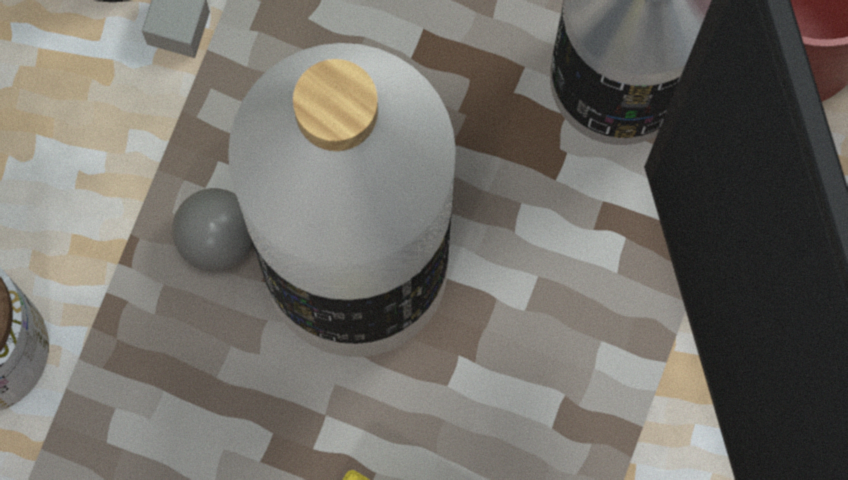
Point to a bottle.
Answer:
(347,195)

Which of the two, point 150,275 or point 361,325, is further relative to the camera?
point 150,275

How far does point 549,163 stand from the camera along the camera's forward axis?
115.9 centimetres

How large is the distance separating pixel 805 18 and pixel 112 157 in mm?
347

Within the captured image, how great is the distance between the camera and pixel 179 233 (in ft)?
3.671

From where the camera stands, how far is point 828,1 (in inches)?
46.14

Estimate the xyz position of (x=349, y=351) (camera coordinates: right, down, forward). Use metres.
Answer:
(-0.035, 0.053, 1.124)

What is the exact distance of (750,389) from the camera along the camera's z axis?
907mm

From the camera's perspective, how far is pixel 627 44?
1.025m

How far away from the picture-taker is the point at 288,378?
113.7cm

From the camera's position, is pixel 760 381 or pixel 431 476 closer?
pixel 760 381

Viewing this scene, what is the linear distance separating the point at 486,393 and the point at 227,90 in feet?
0.642

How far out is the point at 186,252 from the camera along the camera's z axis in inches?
44.09

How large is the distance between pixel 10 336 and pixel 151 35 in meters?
0.181

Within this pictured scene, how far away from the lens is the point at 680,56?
3.387 feet

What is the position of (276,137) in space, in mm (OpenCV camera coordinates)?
(-55, -38, 882)

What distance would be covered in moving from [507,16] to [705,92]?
0.340m
